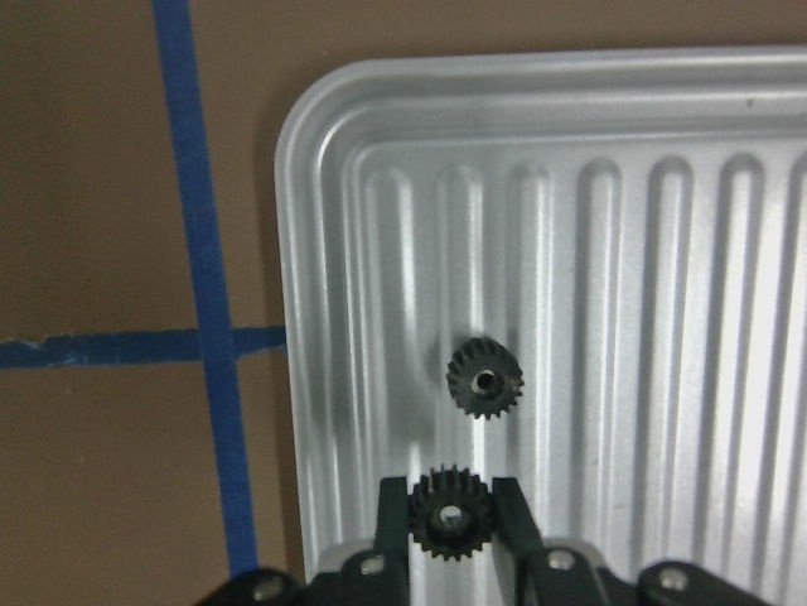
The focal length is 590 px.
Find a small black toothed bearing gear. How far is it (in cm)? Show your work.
Location: (486, 384)
Edges: (456, 351), (510, 405)
Size in the image = √((510 - 456)² + (405 - 351)²) = 76 px
Real size ≈ 2.2 cm
Distance = focal length · real size / size in the image = 590 · 2.2 / 76 = 17.1 cm
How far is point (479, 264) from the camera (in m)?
0.172
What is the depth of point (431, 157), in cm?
16.6
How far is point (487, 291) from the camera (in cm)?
17.4
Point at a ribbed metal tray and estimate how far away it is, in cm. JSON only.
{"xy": [595, 211], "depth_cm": 16.9}
